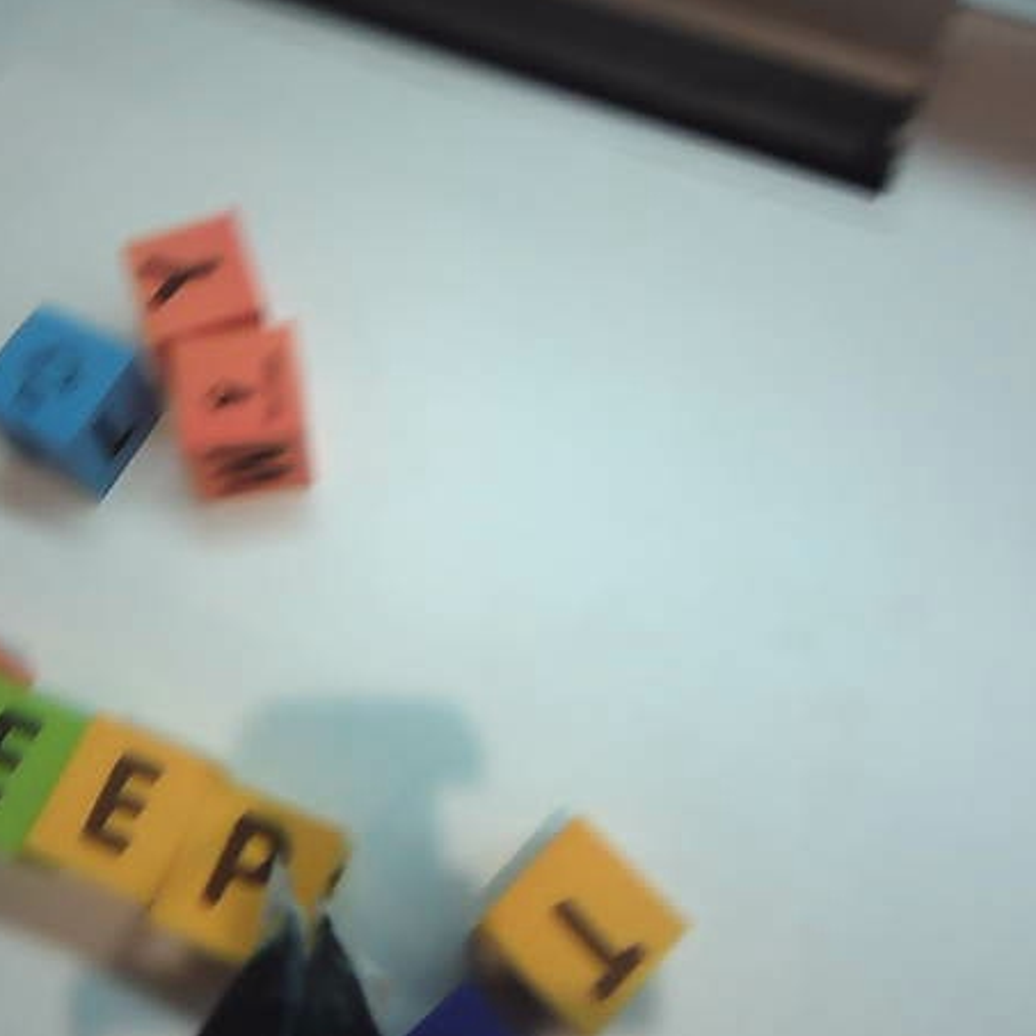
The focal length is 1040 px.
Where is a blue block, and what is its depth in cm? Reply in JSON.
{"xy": [65, 392], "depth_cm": 41.9}
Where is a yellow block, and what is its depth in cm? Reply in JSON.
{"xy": [579, 927], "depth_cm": 34.3}
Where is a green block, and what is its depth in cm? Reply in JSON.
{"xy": [5, 739], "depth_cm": 36.9}
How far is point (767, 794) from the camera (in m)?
0.406
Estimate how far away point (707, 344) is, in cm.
48.1
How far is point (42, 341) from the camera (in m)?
0.428
